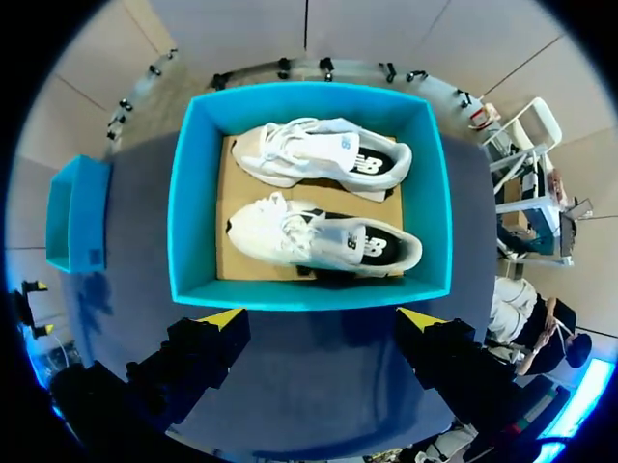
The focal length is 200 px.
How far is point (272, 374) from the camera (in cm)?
34.7
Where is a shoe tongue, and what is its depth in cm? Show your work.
Location: (344, 241)
Edges: (314, 244), (364, 244)
Apparent size = 364 - 314 = 50 px
Real size ≈ 6.4 cm
Distance = focal length × real size / apparent size = 200 × 6.4 / 50 = 25.6 cm
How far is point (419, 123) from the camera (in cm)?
27.3
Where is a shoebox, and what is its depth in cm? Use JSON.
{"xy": [226, 113], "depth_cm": 26.6}
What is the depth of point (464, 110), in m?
1.278
